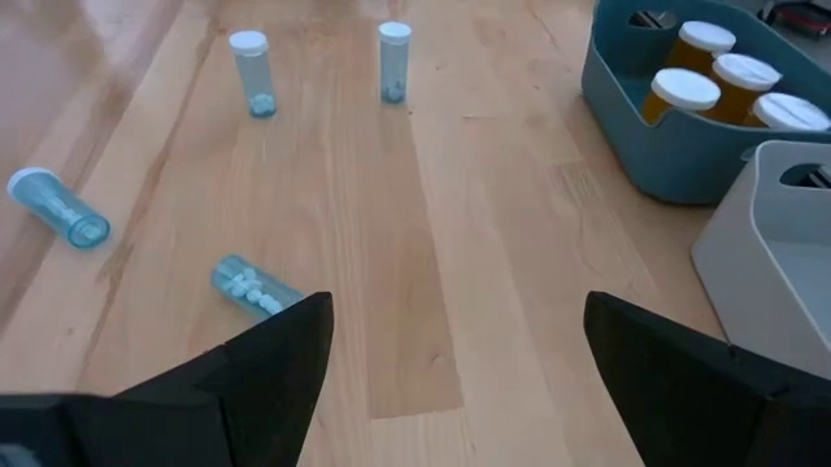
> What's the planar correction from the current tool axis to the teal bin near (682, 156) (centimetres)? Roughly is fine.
right 17 / up 1
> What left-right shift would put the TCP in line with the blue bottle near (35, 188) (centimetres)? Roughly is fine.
left 24
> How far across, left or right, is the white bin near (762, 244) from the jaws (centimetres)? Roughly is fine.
right 17
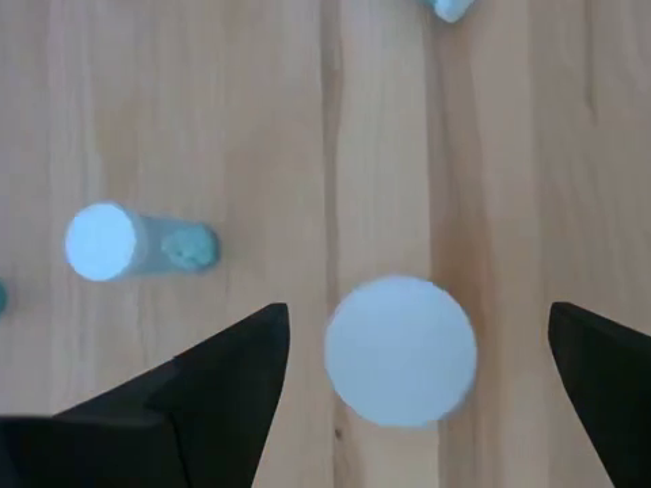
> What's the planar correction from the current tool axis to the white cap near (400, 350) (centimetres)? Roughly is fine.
left 0 / down 2
